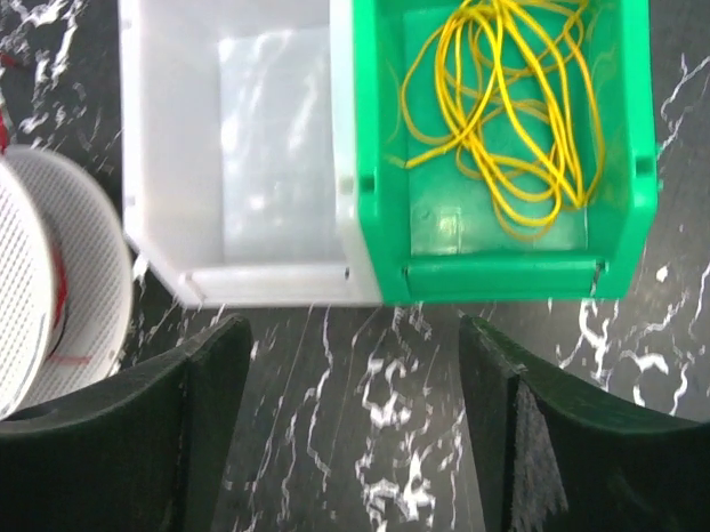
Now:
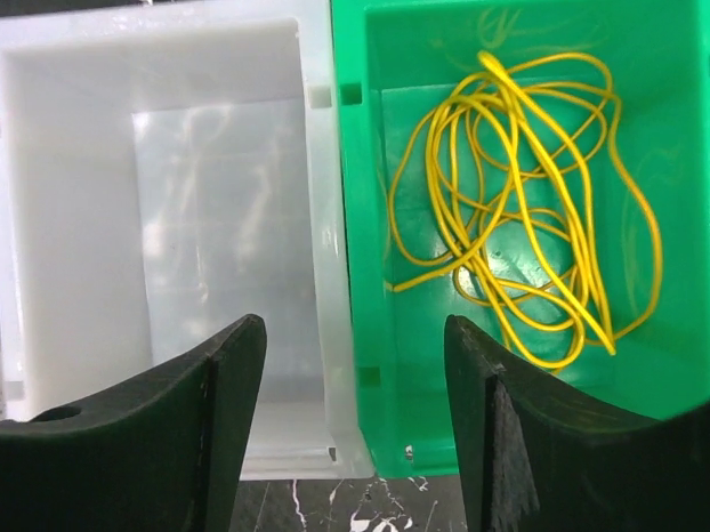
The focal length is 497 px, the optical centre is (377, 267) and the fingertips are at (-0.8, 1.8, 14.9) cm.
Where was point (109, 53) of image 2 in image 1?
out of view
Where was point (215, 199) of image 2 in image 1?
[275, 102]
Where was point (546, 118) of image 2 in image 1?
[533, 25]
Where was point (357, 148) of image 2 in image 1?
[365, 26]
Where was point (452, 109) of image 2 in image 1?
[457, 20]
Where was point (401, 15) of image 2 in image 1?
out of view
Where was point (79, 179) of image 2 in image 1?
[180, 74]
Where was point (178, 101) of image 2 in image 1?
[252, 28]
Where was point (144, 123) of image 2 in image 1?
[227, 48]
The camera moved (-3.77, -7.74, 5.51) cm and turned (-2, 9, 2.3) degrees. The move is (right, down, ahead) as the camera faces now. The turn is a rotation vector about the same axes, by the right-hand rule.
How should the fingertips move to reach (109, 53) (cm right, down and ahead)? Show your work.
In image 1: out of view, so can't triangulate
Depth by eye: about 17.0 cm
Right of the camera: about -9.3 cm
Down from the camera: about -7.4 cm
From the fingertips = (right, down, depth) - fingertips = (-9.3, -7.4, 17.0) - (-0.8, 1.8, 14.9) = (-8.5, -9.2, 2.1) cm
Is that point where the fingertips would close? no
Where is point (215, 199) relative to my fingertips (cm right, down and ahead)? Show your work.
In image 1: (275, 102)
Lens distortion: small
With the camera's turn undone = (275, 102) rotated by (2, -9, -2.3) degrees = (181, 80)
Parallax in y = 80 - 199 = -119 px
Pixels from centre = 80 - 267 = -187 px
Depth = (focal length * move down - pixels from centre * move ahead) / parallax = (497 * (-7.74) - (-187) * 5.51) / (-119) = (-3846.78 - (-1030.37)) / (-119) = -2816.41 / (-119) = 23.7 cm
Right of the camera = (x - centre x) * depth / focal length = (215 - 377) * 23.7 / 497 = -7.7 cm
Down from the camera = (y - centre y) * depth / focal length = (199 - 267) * 23.7 / 497 = -3.2 cm
From the fingertips = (right, down, depth) - fingertips = (-7.7, -3.2, 23.7) - (-0.8, 1.8, 14.9) = (-6.9, -5.0, 8.8) cm
Is that point where the fingertips would close? no
